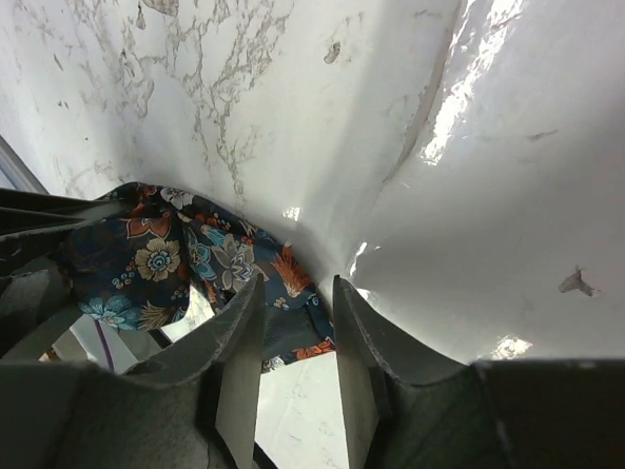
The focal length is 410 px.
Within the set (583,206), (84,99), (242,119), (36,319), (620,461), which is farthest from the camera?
(84,99)

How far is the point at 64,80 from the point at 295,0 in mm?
223

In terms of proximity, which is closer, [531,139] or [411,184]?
[531,139]

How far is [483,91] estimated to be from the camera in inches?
3.59

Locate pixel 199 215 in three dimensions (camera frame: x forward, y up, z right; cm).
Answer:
(20.1, 0.9, -5.5)

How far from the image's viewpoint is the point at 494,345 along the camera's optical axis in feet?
0.397

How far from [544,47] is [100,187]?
12.40 inches

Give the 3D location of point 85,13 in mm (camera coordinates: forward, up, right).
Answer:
(202, 112, -114)

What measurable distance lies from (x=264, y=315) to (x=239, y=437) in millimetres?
53

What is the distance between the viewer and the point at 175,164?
0.209m

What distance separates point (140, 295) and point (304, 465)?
16.7cm

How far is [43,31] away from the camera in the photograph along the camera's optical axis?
0.823ft

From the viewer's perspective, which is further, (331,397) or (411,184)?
(331,397)

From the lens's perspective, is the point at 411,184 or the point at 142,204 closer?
the point at 411,184

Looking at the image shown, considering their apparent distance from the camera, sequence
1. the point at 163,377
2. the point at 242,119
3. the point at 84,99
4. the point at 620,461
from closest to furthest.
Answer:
the point at 620,461, the point at 163,377, the point at 242,119, the point at 84,99

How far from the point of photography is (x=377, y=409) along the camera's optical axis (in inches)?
2.57

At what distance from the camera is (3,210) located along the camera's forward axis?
0.671 ft

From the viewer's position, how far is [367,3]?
0.100 meters

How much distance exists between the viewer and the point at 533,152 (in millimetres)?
90

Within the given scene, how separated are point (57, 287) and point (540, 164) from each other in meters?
0.221

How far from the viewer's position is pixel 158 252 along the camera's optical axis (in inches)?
8.28

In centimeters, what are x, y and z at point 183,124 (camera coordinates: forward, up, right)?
(18.5, 5.0, -5.9)

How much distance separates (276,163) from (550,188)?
0.300 ft
